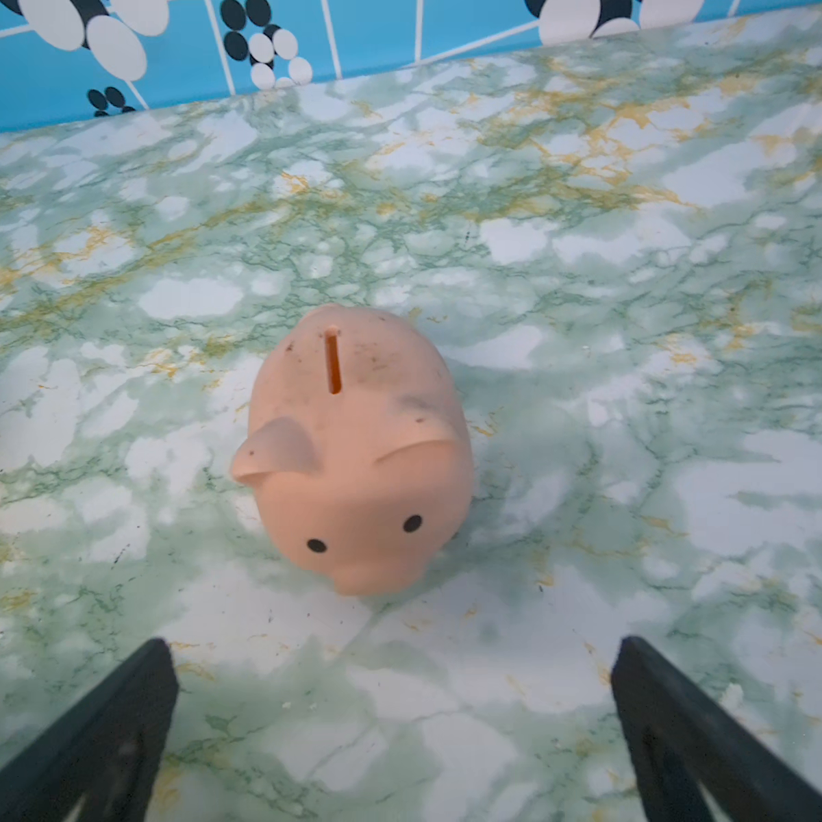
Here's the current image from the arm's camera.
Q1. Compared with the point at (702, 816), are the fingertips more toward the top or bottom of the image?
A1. top

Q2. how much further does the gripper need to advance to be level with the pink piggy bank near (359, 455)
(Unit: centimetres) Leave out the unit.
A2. 7

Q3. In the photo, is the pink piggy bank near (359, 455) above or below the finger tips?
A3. above

